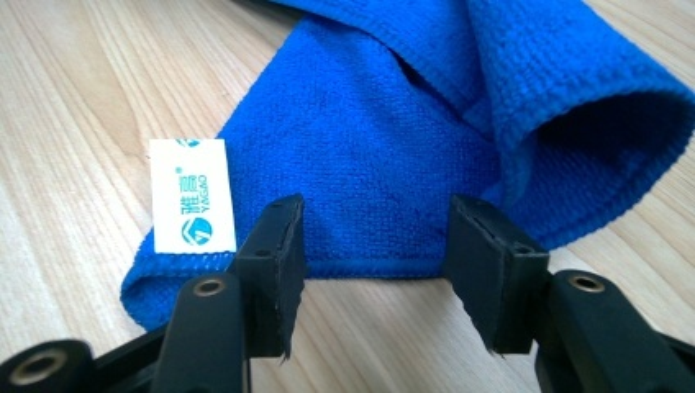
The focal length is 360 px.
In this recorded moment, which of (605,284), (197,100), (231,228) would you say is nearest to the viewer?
(605,284)

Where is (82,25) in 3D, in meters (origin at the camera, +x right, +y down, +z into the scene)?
(-0.112, -0.073, 0.151)

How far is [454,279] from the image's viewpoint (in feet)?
0.286

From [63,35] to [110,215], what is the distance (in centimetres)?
9.1

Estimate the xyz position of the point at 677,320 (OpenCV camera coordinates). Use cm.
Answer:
(10.2, 3.8, 10.9)

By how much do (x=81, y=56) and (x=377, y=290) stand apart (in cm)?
14.9

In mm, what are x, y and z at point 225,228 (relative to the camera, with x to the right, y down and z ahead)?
(-32, 8, 93)

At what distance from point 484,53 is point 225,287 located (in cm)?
8.1

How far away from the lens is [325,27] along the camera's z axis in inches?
5.32

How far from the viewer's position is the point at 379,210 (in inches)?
3.85

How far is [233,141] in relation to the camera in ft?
0.350

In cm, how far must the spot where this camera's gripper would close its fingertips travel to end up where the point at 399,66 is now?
5.4

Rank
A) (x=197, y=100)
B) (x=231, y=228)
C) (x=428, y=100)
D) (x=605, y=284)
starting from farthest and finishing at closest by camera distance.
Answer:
(x=197, y=100) → (x=428, y=100) → (x=231, y=228) → (x=605, y=284)

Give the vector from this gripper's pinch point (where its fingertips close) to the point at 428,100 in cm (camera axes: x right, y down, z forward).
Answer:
(1.7, -3.7, 0.2)

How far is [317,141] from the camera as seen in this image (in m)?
0.108

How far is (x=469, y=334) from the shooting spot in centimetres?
10.4

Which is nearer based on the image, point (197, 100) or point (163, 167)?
point (163, 167)

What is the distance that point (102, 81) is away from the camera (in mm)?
138

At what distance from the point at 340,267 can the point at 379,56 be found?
0.072 m

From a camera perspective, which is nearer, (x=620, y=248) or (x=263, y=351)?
(x=263, y=351)

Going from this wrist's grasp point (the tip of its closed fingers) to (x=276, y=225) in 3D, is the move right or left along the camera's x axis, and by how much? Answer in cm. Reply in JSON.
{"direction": "left", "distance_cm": 2.4}

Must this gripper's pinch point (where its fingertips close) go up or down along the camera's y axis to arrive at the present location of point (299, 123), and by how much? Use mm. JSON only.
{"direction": "up", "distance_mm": 29}

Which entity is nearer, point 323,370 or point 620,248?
point 323,370

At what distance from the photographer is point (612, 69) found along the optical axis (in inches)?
2.62

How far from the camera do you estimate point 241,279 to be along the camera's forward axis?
6.5cm

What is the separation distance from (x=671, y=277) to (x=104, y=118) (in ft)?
0.666
